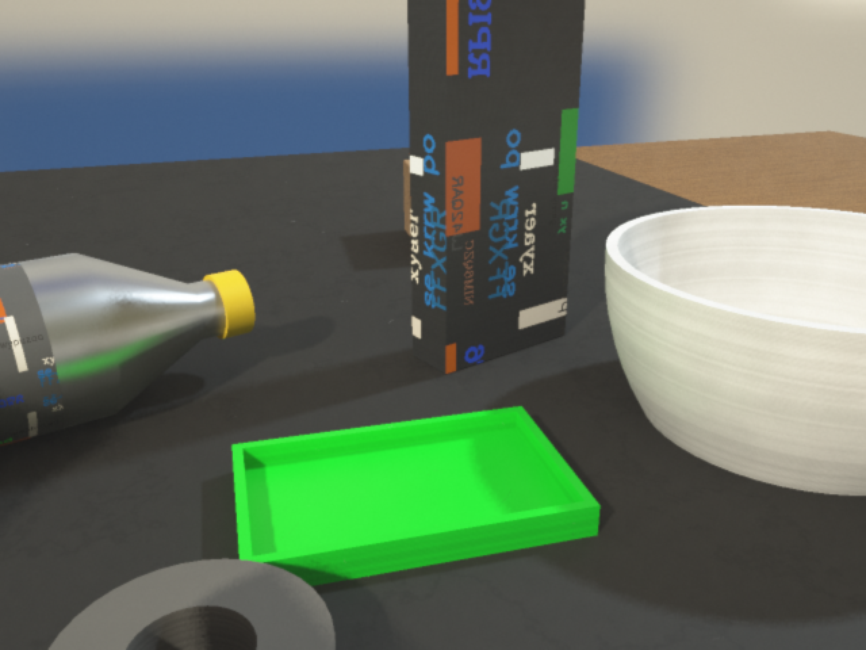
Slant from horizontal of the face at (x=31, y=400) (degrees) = 78
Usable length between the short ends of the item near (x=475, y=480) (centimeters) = 10.8
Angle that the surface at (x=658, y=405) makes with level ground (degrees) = 66
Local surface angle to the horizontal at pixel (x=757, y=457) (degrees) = 65
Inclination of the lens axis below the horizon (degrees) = 22
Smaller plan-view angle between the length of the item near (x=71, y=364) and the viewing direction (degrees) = 54
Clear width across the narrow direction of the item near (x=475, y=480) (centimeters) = 6.5
